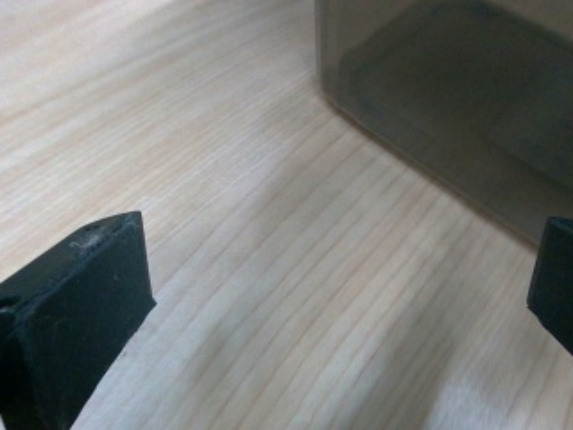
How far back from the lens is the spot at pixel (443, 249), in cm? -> 13.4
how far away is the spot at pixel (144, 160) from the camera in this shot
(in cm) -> 15.2
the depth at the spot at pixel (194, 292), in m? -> 0.127
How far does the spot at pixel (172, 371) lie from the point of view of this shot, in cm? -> 11.5
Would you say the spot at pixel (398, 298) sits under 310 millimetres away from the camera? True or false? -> true
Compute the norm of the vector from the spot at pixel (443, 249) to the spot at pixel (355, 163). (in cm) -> 4.6
